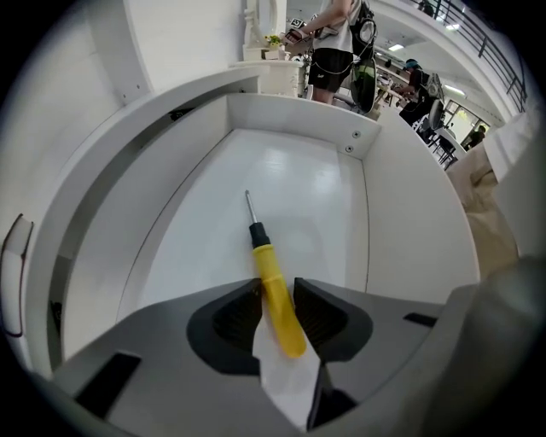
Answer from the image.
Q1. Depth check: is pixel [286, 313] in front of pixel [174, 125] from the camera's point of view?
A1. Yep.

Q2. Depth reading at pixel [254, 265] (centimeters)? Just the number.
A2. 11.4

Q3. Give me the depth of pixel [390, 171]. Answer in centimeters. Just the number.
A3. 12.7

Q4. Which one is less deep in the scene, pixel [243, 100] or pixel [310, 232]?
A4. pixel [310, 232]

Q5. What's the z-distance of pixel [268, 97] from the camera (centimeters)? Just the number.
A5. 17.3

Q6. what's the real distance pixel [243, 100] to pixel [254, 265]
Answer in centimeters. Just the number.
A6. 27.2

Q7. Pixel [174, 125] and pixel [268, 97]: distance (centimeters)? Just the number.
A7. 15.6

